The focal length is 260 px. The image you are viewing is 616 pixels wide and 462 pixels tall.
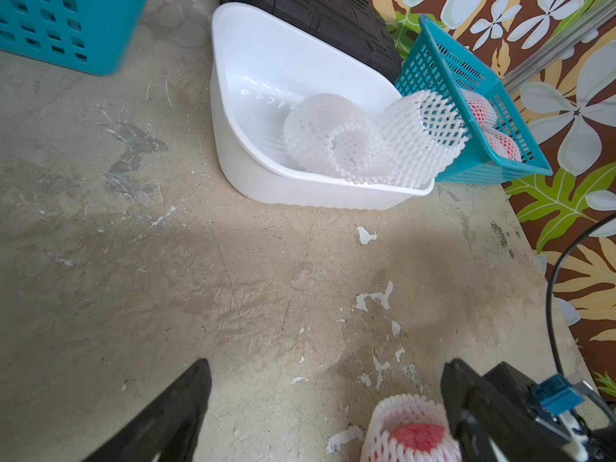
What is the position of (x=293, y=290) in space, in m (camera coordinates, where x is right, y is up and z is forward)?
(-0.012, -0.048, 0.222)

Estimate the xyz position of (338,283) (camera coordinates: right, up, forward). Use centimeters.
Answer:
(3.0, -4.7, 24.8)

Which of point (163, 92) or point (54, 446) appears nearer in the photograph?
point (54, 446)

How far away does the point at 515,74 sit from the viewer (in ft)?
2.057

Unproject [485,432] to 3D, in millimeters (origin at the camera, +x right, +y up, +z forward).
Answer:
(51, -54, 70)

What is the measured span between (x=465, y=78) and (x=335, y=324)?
1.948 feet

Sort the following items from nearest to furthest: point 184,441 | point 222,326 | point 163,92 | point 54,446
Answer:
point 184,441
point 54,446
point 222,326
point 163,92

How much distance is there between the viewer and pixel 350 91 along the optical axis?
323mm

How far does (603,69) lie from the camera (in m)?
0.509

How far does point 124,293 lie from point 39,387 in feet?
0.164

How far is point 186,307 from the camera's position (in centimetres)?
17.9

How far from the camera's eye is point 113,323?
0.159m

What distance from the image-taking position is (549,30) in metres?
0.539

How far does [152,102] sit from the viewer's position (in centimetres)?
22.1

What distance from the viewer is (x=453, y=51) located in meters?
0.469

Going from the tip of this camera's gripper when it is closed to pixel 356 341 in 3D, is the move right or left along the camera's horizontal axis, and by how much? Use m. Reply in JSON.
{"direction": "right", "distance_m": 0.037}

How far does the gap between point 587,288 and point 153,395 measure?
2.677 ft

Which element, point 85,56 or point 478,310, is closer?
point 85,56

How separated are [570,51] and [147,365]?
94.2 centimetres

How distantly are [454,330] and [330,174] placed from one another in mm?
262

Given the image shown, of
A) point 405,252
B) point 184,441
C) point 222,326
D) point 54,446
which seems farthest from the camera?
point 405,252

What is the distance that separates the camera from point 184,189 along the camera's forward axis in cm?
20.8

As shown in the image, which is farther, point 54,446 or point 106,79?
point 106,79

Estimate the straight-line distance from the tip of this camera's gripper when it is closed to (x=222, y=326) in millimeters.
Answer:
113

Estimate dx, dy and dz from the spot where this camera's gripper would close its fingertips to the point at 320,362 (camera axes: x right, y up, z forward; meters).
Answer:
(0.002, -0.050, 0.115)

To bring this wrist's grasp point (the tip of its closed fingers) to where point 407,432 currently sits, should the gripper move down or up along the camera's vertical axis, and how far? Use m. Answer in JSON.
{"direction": "down", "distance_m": 0.081}

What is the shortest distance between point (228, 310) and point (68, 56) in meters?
0.190
